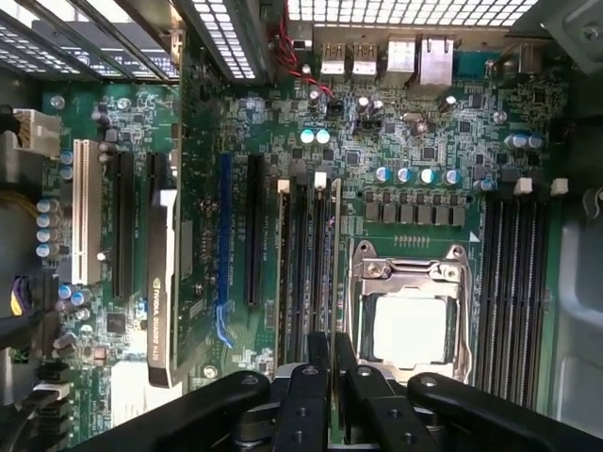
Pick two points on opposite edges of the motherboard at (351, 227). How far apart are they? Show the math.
True size: about 31.7 cm
Edges: (38, 249), (560, 214)
Size in the image = sqrt((560 - 38)^2 + (249 - 214)^2) = 523 px
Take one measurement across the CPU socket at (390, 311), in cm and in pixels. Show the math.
True size: about 7.3 cm
Edges: (347, 311), (468, 311)
Size in the image = 468 - 347 = 121 px
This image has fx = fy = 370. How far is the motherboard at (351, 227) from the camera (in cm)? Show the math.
Depth = focal length * true size / size in the image = 370 * 31.7 / 523 = 22.4 cm
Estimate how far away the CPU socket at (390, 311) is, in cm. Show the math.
Depth = focal length * true size / size in the image = 370 * 7.3 / 121 = 22.3 cm
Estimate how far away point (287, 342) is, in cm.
22.7
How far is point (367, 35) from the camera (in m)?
0.192
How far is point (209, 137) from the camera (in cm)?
19.2
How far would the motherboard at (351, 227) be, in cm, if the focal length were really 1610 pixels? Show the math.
Depth = focal length * true size / size in the image = 1610 * 31.7 / 523 = 97.6 cm
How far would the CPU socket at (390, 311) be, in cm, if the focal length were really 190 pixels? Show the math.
Depth = focal length * true size / size in the image = 190 * 7.3 / 121 = 11.5 cm
